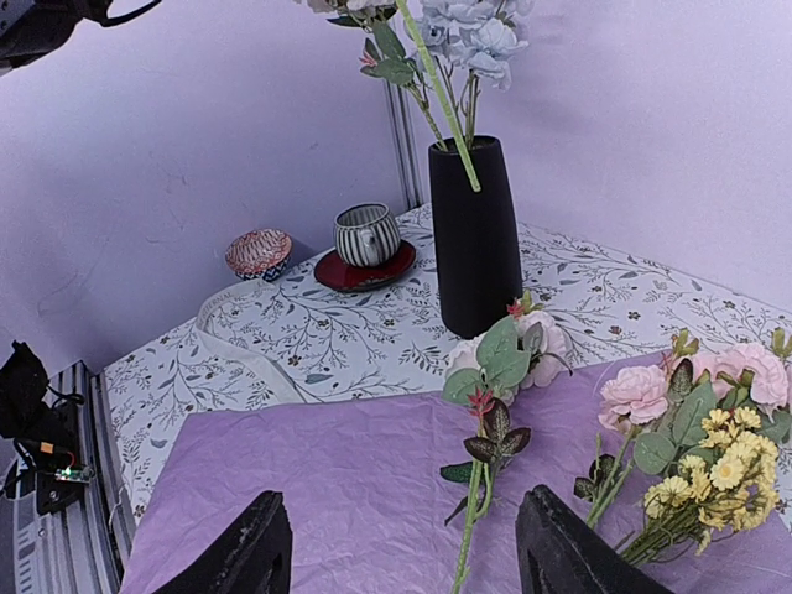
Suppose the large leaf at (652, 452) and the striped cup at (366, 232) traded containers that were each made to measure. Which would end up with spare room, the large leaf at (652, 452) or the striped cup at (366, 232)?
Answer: the large leaf
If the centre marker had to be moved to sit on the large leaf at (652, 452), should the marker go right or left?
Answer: right
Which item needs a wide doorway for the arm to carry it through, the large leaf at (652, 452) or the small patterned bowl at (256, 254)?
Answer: the small patterned bowl
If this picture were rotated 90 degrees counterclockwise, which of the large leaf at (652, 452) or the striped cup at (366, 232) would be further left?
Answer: the striped cup
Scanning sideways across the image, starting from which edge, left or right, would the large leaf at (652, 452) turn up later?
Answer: left
